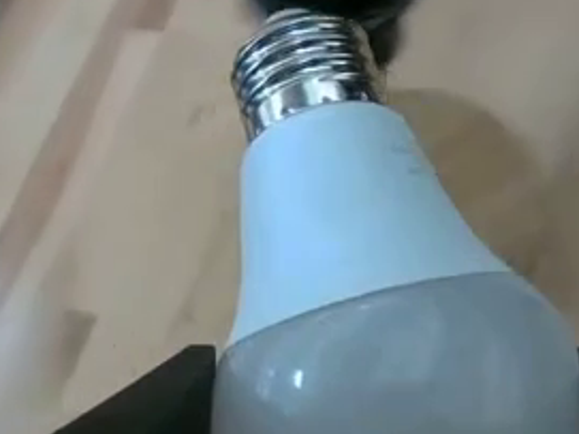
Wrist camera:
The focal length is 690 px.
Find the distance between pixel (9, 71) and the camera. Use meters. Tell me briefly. The camera sees pixel (9, 71) at a depth of 0.499 meters.
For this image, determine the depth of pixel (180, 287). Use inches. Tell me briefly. From the viewpoint of this photo, pixel (180, 287) is 15.6 inches away.
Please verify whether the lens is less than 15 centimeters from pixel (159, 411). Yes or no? Yes
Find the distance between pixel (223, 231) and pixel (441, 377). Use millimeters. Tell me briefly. A straight line from pixel (223, 231) to pixel (441, 377) would be 329 millimeters long.
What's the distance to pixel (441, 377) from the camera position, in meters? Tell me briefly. The depth of pixel (441, 377) is 0.080 meters.
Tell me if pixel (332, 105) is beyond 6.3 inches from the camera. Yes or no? No
